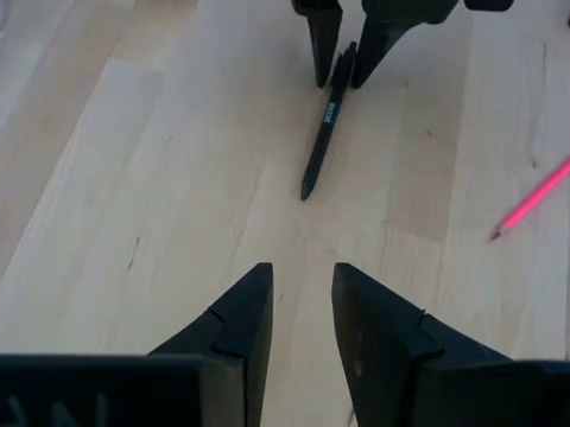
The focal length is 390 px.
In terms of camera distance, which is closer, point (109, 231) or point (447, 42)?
point (109, 231)

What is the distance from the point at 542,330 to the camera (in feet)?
0.894

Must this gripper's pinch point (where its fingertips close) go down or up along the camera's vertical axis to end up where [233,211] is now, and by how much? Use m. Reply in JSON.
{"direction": "up", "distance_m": 0.021}

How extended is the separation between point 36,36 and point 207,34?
134mm

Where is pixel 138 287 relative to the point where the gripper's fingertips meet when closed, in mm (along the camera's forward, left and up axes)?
(138, 102, -29)

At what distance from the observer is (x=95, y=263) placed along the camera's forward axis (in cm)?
24.9

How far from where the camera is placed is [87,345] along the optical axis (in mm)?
234

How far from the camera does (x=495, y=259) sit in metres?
0.284

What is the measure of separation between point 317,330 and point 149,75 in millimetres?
229

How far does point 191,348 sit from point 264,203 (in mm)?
217

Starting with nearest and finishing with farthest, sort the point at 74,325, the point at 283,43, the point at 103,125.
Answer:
the point at 74,325 < the point at 103,125 < the point at 283,43

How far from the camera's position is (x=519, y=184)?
1.002ft

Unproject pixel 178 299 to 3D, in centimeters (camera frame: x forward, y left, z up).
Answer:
(24.9, 7.0, -5.6)

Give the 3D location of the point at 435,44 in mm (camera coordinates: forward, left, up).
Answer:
(337, -129, 146)

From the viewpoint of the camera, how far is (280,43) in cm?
31.9

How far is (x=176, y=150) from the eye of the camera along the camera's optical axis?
280 millimetres

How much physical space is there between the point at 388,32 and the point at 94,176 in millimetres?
229

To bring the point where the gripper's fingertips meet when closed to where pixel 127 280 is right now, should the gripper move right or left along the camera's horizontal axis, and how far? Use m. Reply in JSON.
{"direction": "left", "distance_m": 0.110}

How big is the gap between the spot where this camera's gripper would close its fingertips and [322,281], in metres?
0.158

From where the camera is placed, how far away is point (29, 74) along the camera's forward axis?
0.284 meters

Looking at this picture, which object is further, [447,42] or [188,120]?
[447,42]

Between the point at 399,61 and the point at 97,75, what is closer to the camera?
the point at 97,75

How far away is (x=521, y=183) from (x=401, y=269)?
0.125 m

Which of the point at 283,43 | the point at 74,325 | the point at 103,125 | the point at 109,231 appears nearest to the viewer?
the point at 74,325

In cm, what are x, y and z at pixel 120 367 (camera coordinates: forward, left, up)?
(3.4, 1.5, -1.4)

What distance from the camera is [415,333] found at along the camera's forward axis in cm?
6.6

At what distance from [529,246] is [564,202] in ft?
0.169
